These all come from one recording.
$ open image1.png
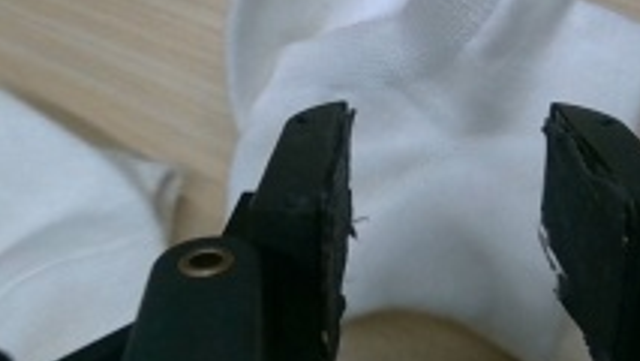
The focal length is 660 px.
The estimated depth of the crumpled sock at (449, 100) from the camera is 14 cm.
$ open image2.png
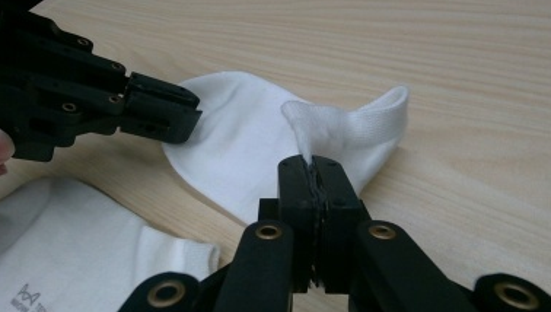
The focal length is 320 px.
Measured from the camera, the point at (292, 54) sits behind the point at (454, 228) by 9 cm.
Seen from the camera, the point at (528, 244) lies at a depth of 12 cm.
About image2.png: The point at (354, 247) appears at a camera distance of 7 cm.
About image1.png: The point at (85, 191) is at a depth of 14 cm.
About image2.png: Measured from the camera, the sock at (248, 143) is 18 cm away.
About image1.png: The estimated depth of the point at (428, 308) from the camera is 13 cm.
